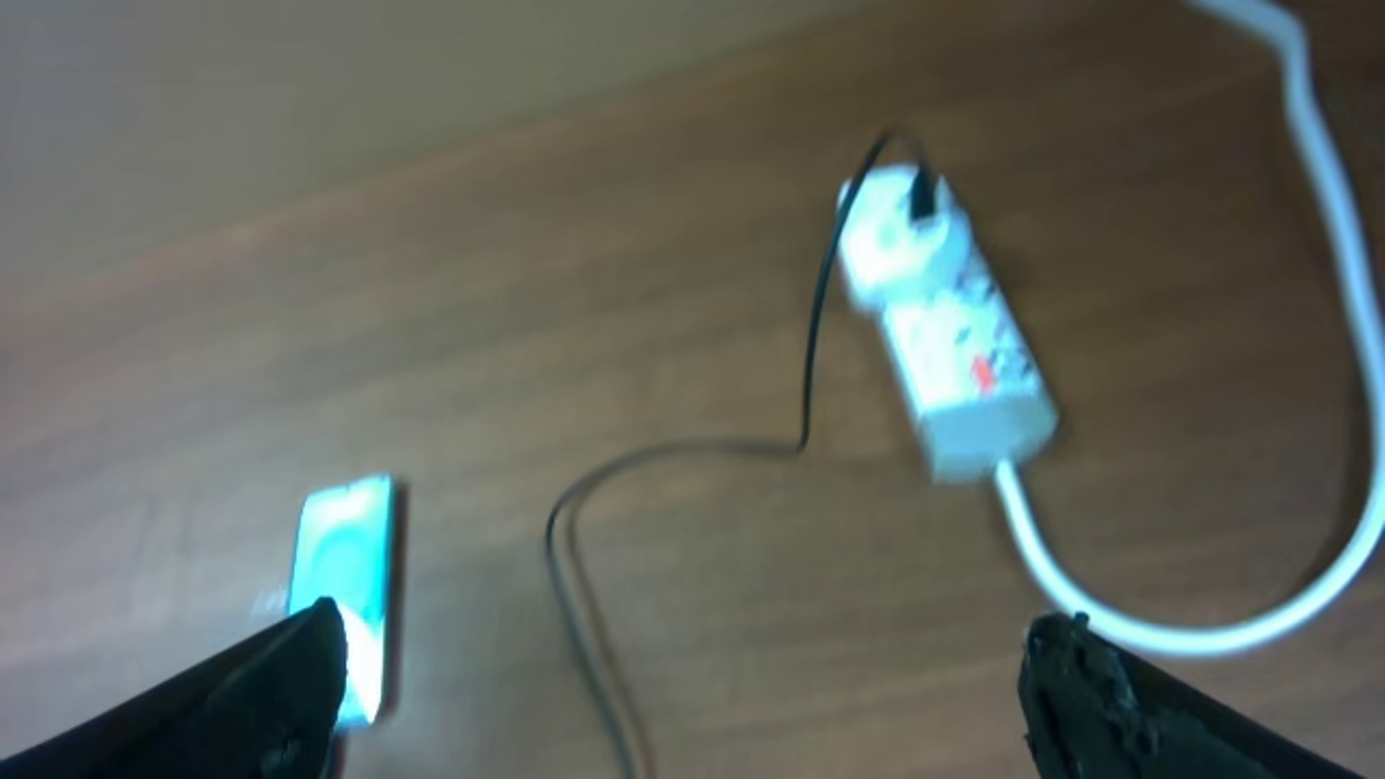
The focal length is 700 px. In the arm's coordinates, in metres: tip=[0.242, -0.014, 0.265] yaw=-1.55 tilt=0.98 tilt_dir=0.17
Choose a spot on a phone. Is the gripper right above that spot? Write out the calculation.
Phone: pixel (343, 552)
Going straight down, the gripper lands at: (811, 757)
Gap right in the picture ≈ -0.279 m
Gap up in the picture ≈ 0.114 m
Picture right, in the arm's axes = (cos(yaw), sin(yaw)) = (cos(-1.55), sin(-1.55)) = (0.021, -1.000)
Picture up, in the arm's axes = (-sin(yaw), cos(yaw)) = (1.000, 0.021)
Move = gap right × picture right + gap up × picture up = -0.279 × (0.021, -1.000) + 0.114 × (1.000, 0.021) = (0.108, 0.281) m
Target = tip + move = (0.242, -0.014) + (0.108, 0.281) = (0.350, 0.267) m
Length of the move = √(0.108² + 0.281²) = 0.301 m
Lined up (within 0.02 m)? 0.301 ≥ 0.02, so no
